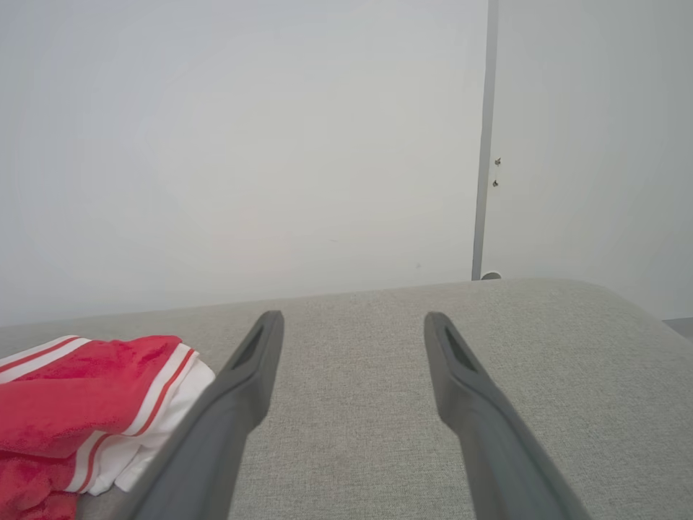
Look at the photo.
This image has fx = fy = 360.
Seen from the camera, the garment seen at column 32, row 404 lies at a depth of 20.8 cm.
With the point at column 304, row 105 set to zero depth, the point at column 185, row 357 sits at -26.0 cm.
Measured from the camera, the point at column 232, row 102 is 53.2 cm away.
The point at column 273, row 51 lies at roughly 50.8 cm from the camera.
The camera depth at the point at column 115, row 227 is 59.8 cm.
